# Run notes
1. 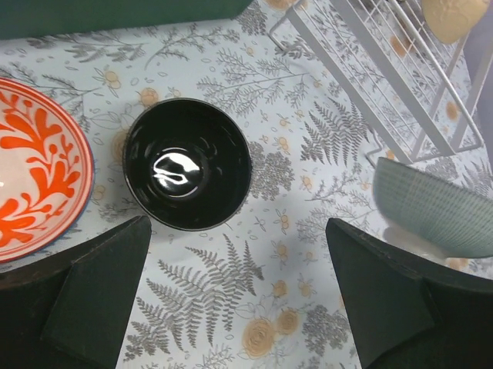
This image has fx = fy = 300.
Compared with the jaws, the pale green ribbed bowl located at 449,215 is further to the right in the image.
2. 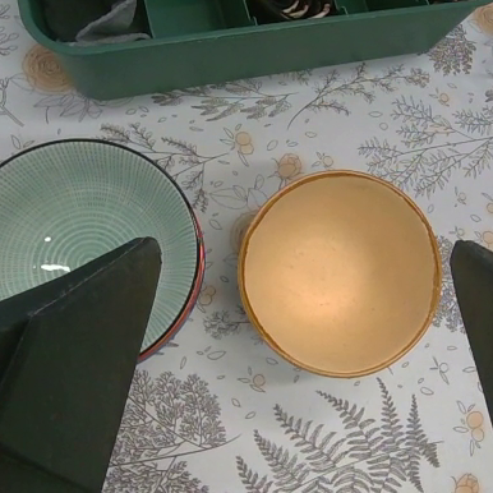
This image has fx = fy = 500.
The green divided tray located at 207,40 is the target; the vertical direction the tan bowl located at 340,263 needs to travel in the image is up.
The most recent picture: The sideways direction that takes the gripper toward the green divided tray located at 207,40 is left.
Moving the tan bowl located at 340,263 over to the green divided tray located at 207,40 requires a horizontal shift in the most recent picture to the left.
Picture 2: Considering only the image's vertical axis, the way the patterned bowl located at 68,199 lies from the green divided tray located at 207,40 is down.
